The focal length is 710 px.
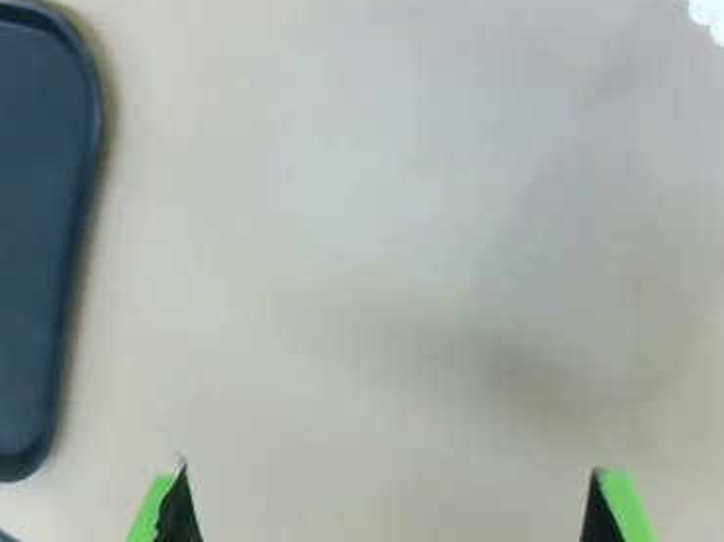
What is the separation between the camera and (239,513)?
334 millimetres

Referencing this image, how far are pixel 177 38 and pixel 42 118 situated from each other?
0.080 m

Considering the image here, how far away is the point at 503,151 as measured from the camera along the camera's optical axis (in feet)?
0.879

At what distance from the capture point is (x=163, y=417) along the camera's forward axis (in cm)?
33.5

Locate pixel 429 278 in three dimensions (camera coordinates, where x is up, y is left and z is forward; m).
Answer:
(-0.003, -0.027, 0.286)

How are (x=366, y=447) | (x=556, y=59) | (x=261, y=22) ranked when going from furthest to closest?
1. (x=366, y=447)
2. (x=261, y=22)
3. (x=556, y=59)

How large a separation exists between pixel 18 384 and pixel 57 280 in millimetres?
69

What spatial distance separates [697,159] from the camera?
0.815 ft

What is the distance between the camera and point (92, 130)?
0.986ft

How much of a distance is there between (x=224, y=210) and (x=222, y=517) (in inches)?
6.06

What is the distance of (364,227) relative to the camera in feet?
0.947

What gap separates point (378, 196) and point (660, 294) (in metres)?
0.119

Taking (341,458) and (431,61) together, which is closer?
(431,61)

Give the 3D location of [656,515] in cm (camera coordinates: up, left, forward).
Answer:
(-10.7, -12.9, 28.1)

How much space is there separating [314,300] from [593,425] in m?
0.129

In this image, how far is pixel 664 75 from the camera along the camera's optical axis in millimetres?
246

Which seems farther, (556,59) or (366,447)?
(366,447)

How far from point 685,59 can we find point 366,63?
0.124 metres

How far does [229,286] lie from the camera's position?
0.310 metres

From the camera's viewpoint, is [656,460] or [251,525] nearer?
[656,460]

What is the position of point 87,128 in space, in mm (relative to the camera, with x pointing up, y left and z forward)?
(66, 126, 305)

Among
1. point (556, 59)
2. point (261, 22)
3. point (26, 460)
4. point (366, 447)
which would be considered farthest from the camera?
point (26, 460)

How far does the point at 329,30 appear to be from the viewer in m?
0.275
